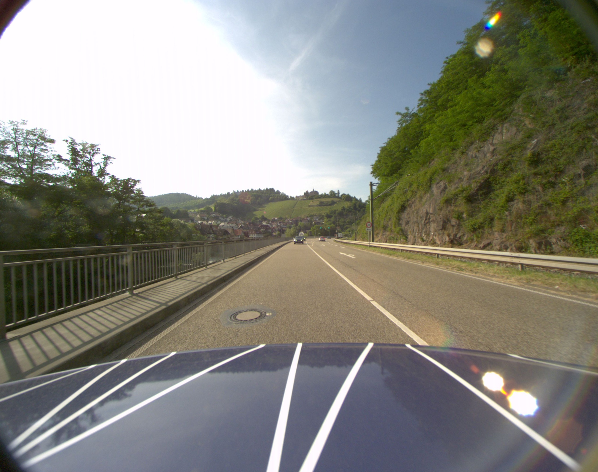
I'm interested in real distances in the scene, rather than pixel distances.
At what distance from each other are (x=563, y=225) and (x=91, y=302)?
2073 centimetres

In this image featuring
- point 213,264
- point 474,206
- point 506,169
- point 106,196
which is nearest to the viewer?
point 213,264

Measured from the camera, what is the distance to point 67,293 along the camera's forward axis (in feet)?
12.4

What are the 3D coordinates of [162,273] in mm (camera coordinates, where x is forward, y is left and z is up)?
(6441, 4218, -1081)

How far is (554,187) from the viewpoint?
13.1 meters

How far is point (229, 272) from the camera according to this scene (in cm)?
891

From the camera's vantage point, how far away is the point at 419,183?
2833 cm

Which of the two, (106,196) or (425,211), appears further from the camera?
(106,196)

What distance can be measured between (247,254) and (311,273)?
32.0ft

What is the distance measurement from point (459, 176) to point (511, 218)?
7.84m

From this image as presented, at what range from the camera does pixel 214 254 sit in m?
10.4

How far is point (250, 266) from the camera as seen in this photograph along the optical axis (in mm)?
11629

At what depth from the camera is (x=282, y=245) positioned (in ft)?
107

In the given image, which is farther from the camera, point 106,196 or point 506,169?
point 106,196

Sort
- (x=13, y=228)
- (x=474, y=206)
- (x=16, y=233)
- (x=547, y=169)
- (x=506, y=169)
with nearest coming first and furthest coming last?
(x=547, y=169)
(x=506, y=169)
(x=474, y=206)
(x=16, y=233)
(x=13, y=228)

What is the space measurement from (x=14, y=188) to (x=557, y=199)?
51018 mm

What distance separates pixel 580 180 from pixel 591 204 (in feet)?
6.11

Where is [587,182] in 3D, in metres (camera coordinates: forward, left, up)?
(11.22, -15.35, 2.98)

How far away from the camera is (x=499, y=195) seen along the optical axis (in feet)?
53.1

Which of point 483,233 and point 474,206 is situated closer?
point 483,233

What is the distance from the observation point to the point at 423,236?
984 inches

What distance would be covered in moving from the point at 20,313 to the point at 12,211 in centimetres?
2842

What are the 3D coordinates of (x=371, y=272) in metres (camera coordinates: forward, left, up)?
(9.11, -3.08, -1.48)
